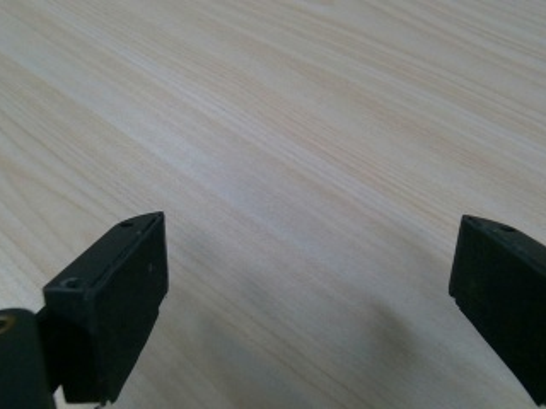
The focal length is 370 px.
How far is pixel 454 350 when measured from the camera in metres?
0.115

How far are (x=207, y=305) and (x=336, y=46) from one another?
13.8 cm

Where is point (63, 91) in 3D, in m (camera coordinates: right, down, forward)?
(-0.090, -0.049, 0.158)

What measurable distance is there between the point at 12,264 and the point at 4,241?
0.033 ft

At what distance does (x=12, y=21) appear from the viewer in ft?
0.584

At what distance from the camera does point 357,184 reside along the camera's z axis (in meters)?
0.143

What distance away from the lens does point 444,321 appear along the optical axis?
119 millimetres

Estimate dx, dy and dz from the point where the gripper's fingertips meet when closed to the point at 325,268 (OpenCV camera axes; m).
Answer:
(0.009, 0.015, 0.014)

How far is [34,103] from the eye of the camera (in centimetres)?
15.4

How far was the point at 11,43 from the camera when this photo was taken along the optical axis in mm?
171

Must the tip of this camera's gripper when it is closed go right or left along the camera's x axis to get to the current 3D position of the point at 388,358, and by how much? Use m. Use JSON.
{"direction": "right", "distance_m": 0.027}

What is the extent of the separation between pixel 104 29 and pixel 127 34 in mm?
12

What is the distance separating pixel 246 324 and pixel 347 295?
0.112 ft

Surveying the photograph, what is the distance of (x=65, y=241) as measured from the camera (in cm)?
12.6

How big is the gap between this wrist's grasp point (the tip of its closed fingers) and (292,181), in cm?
3.4

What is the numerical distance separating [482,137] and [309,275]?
10.0 cm

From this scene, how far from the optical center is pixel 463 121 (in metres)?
0.163

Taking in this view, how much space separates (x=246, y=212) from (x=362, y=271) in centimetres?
4.6

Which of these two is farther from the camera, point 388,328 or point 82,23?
point 82,23

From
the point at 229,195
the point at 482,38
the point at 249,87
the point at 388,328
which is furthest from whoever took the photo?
the point at 482,38

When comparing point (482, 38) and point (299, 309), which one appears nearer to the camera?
point (299, 309)

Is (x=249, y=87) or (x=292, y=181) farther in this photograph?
(x=249, y=87)

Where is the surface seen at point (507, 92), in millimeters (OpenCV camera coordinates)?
(110, -53, 173)

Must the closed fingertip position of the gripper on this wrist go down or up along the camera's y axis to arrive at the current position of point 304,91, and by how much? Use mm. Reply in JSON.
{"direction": "up", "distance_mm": 57}

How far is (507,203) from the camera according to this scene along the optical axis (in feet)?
0.468

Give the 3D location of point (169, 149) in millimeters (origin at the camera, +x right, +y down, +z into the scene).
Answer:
(-41, -22, 147)

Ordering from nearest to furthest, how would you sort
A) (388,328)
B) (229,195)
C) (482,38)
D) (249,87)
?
1. (388,328)
2. (229,195)
3. (249,87)
4. (482,38)
